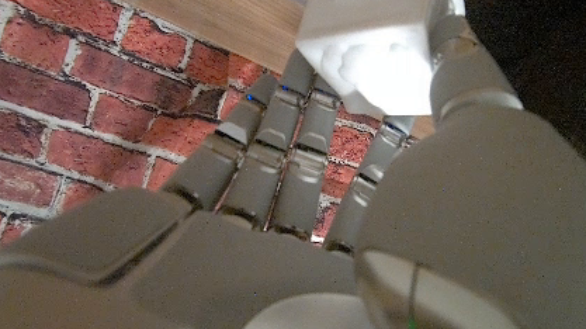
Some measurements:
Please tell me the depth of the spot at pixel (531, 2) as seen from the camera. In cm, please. Approximately 17.1 cm.
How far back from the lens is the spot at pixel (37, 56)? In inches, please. Somewhere near 20.7 in.
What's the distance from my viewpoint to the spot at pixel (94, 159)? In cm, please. It's 56.1 cm away.
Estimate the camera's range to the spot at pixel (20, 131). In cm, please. Approximately 53.5 cm.
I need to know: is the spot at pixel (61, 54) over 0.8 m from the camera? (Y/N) N
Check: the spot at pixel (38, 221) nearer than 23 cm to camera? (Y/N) N
